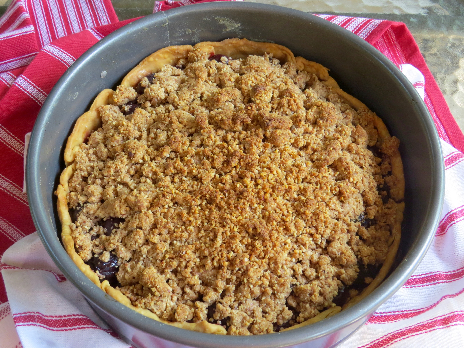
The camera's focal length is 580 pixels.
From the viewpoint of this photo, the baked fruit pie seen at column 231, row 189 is 37 centimetres away.
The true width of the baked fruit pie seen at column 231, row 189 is 22 centimetres.
